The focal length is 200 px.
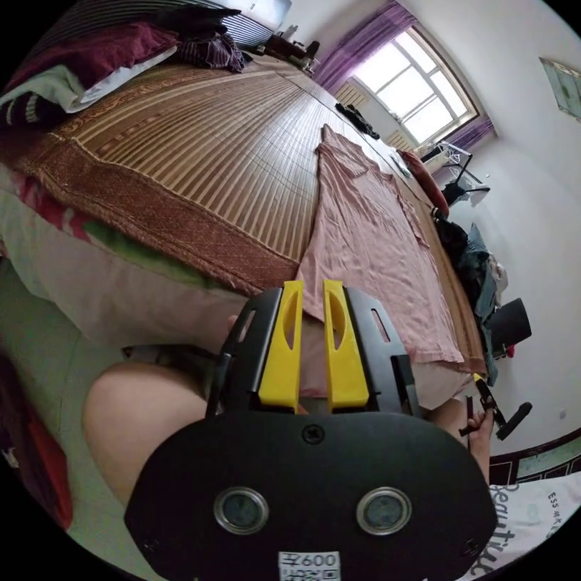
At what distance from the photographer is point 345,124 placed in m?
1.43

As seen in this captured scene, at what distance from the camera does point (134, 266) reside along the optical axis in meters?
0.27

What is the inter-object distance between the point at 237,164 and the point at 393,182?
1.42 metres

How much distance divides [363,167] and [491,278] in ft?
5.96

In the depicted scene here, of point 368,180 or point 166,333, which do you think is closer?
point 166,333

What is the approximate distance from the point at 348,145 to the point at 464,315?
1529 millimetres

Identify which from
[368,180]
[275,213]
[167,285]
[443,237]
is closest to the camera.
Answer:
[167,285]

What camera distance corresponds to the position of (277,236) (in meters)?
0.46

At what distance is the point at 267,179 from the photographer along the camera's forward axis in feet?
1.70

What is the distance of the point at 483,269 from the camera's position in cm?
145.0

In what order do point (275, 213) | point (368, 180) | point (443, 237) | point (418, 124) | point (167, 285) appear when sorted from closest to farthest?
1. point (167, 285)
2. point (275, 213)
3. point (368, 180)
4. point (443, 237)
5. point (418, 124)

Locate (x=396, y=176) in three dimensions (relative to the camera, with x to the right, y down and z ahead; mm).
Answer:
(1034, -1134, 1626)

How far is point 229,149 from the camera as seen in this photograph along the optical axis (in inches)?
18.47

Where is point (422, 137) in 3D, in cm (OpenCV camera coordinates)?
(394.0, -469.9, 421.8)

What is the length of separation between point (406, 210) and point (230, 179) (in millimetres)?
1382

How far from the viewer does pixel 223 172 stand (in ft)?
1.39

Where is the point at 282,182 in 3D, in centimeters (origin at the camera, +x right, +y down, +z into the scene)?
(-3.0, -32.2, 55.7)

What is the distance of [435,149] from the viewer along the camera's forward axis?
3852 millimetres

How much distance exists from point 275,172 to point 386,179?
1.21 metres

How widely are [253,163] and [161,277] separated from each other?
0.41 metres

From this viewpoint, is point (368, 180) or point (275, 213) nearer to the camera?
point (275, 213)

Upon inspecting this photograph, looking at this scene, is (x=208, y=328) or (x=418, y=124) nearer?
(x=208, y=328)

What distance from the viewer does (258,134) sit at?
58.6 centimetres
